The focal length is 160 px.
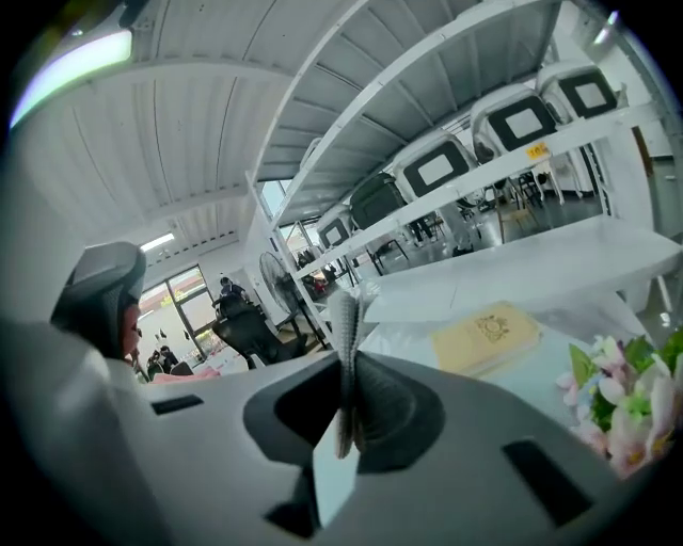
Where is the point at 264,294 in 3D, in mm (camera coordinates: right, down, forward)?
(-2092, 572, 3739)

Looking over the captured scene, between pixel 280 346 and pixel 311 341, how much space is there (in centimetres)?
112.8

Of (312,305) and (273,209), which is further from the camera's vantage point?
(273,209)

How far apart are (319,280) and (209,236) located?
3234 millimetres

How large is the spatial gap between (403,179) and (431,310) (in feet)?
1.808

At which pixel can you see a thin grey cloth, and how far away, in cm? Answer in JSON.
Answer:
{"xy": [345, 315], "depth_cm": 9.9}

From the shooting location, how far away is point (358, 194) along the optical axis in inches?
31.64

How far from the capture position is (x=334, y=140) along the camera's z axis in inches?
20.88

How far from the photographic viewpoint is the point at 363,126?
21.11 inches

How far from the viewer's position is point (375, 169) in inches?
41.04

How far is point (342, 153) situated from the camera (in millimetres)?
680

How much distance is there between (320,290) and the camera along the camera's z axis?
4.733 m

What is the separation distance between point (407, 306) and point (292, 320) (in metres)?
1.071

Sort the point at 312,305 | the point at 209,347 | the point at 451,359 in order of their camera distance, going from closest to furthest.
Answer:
1. the point at 451,359
2. the point at 312,305
3. the point at 209,347

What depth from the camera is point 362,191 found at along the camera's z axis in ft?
2.566

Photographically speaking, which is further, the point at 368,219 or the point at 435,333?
the point at 368,219

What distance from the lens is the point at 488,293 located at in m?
0.462

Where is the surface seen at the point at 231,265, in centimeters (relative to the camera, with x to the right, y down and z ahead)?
(-292.4, -18.0, 351.0)
